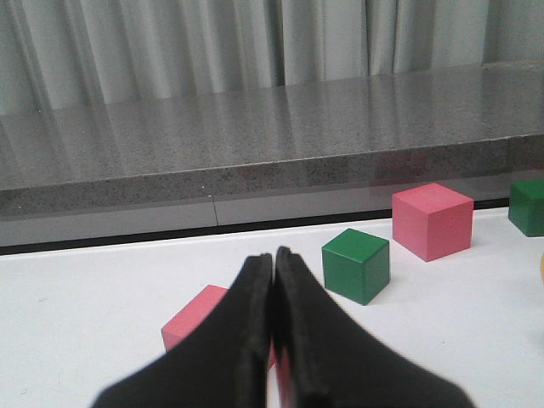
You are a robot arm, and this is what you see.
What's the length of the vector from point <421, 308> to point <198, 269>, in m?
about 0.249 meters
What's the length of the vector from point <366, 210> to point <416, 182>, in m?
about 0.073 meters
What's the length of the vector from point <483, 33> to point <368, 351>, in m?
about 1.217 meters
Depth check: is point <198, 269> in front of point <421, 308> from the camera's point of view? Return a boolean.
false
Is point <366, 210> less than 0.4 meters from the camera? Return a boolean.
false
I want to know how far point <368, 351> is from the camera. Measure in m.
about 0.070 meters
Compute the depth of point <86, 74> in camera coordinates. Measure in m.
about 1.150 meters
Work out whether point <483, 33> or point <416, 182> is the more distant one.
point <483, 33>
